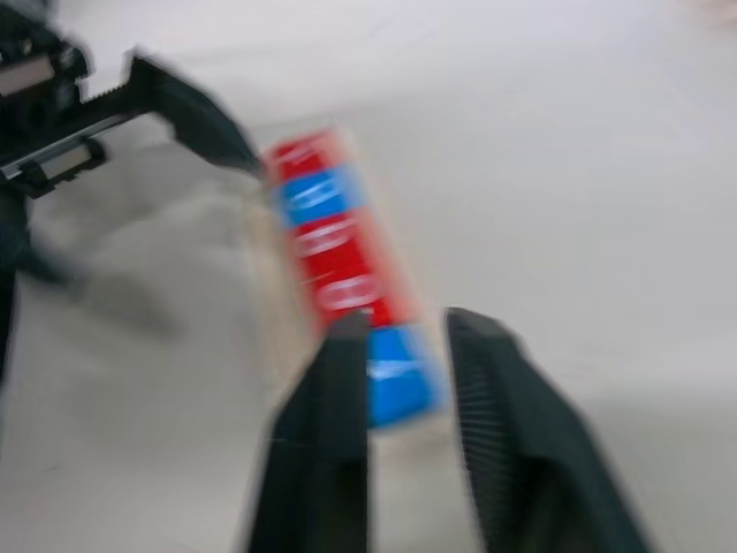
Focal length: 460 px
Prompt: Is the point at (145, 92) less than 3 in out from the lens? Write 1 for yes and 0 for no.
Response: 0

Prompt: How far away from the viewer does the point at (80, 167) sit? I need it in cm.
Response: 18.6 cm.

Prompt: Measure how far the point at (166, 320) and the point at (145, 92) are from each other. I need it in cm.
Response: 9.3 cm.

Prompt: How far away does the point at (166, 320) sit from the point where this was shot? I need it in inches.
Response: 7.1 in.

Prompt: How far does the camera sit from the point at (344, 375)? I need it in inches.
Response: 2.8 in.

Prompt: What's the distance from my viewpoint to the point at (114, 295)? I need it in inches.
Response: 7.5 in.

